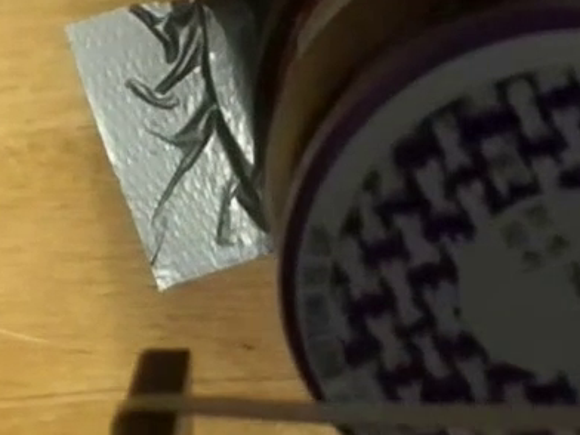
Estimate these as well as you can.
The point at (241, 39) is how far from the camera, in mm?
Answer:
248mm
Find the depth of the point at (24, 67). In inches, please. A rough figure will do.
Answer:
10in
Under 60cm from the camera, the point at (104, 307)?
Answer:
yes
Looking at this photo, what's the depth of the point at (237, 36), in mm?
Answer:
248mm
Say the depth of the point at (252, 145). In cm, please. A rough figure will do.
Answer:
26cm
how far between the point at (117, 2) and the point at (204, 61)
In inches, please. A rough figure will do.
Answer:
1in
